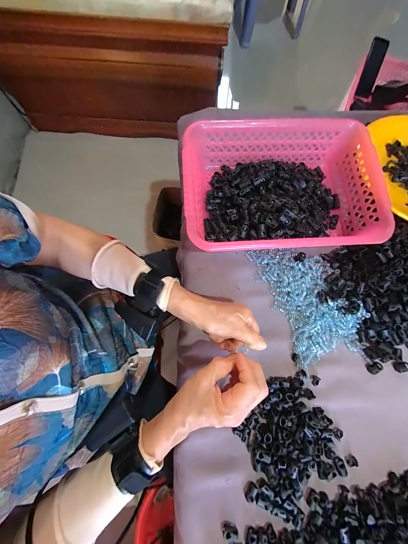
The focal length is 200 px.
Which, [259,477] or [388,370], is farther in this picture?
[388,370]

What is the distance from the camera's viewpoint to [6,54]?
66.9 cm

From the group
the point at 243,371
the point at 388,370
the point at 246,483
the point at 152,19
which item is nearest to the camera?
the point at 243,371

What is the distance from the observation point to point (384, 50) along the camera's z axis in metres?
0.67

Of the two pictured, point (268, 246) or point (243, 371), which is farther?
point (268, 246)

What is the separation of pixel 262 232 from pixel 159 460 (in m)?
0.32

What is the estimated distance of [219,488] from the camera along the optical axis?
0.29 m

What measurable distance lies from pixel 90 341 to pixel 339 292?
38.5 centimetres

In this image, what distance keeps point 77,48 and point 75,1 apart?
14.3cm

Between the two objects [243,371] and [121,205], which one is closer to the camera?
[243,371]

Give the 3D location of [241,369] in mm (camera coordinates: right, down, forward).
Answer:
(43, 113, 236)

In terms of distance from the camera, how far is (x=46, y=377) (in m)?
0.20

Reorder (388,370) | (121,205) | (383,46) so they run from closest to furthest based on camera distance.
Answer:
(388,370) → (383,46) → (121,205)

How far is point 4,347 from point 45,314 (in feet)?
0.19

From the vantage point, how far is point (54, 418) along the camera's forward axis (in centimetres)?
20.4

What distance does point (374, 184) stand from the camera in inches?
12.74

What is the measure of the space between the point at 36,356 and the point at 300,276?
0.36 meters

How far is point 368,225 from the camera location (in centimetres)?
33.1

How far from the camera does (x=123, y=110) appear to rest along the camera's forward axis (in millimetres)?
852

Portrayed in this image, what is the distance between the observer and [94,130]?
0.95 metres

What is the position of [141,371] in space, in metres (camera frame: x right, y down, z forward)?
(-0.113, 0.180, 0.369)

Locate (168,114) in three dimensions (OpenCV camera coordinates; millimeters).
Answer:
(-149, -651, 849)

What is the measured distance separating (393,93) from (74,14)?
1031 millimetres
